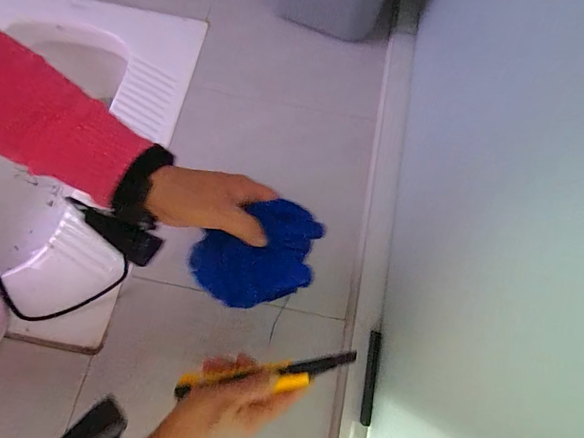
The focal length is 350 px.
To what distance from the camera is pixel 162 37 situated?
22.67 inches

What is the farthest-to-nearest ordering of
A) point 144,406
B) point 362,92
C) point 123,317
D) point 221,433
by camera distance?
1. point 362,92
2. point 123,317
3. point 144,406
4. point 221,433

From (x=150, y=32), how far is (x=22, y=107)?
36.8 centimetres

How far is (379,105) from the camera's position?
52.7 centimetres

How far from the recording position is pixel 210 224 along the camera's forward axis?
1.011 feet

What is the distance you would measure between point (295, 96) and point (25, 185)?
1.575 ft

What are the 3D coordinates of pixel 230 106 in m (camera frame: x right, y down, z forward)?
(-0.094, -0.171, 0.541)

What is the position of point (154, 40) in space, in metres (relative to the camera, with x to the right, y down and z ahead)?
(-0.223, -0.289, 0.575)

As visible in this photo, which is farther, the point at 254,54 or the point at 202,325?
the point at 254,54

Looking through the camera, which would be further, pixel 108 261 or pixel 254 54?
pixel 254 54

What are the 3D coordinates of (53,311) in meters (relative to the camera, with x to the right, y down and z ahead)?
(-0.302, 0.117, 0.449)

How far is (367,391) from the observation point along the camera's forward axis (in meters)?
0.410

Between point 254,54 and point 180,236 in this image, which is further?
point 254,54

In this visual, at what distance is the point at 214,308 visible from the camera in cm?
45.7

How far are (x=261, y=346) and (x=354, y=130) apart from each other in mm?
333

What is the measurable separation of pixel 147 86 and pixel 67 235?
9.83 inches

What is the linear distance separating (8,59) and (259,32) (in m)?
0.404

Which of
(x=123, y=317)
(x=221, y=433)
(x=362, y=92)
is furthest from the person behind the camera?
(x=362, y=92)

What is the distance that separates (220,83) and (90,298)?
1.179 feet

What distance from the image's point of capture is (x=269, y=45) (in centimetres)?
58.0

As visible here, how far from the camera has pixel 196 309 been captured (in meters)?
0.456

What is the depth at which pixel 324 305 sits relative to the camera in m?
0.460

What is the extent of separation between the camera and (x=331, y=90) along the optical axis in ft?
1.816
